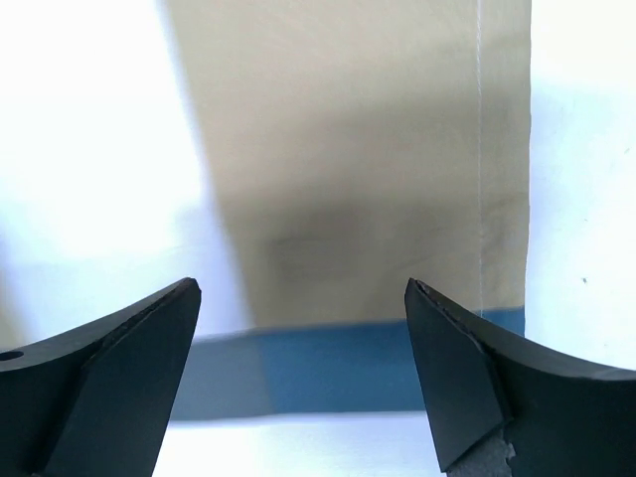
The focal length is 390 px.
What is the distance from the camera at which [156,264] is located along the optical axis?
22.7cm

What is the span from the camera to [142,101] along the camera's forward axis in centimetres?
19.7

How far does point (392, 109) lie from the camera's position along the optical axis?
18.7 cm

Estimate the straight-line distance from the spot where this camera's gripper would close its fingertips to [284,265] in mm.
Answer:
71

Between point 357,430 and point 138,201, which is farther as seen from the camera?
point 357,430

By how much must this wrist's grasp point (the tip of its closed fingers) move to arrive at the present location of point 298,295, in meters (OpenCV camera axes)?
(-0.005, 0.013, 0.076)

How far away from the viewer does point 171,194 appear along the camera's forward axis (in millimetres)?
212

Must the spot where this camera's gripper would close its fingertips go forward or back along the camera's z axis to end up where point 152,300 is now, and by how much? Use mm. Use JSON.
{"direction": "back", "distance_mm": 35}

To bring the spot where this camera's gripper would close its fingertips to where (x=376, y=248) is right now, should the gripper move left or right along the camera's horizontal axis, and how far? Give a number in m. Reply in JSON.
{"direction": "right", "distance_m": 0.038}

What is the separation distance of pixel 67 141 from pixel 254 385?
0.586 ft

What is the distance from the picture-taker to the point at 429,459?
0.257 meters

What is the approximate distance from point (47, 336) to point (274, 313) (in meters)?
0.155

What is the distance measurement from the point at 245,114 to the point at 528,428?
0.176 meters

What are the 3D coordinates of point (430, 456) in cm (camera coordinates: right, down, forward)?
(7.5, 14.1, 25.7)

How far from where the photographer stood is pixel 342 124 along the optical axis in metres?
0.191

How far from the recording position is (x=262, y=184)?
0.673 ft

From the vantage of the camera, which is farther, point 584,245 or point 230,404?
point 230,404

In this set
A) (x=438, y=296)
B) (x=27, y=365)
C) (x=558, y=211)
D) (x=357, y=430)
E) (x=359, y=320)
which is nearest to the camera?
(x=27, y=365)

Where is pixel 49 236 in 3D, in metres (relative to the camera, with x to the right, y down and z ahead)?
(-0.159, -0.005, 0.227)

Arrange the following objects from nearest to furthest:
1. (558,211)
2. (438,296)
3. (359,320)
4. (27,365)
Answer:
1. (27,365)
2. (438,296)
3. (558,211)
4. (359,320)

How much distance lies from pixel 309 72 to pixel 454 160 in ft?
0.271

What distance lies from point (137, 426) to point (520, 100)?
19.9 centimetres

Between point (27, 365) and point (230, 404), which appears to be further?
point (230, 404)

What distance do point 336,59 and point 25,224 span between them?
0.201 m

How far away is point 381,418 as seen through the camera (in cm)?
25.0

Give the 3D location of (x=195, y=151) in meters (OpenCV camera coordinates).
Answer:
(-0.064, -0.048, 0.202)

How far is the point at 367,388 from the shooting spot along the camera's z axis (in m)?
0.242
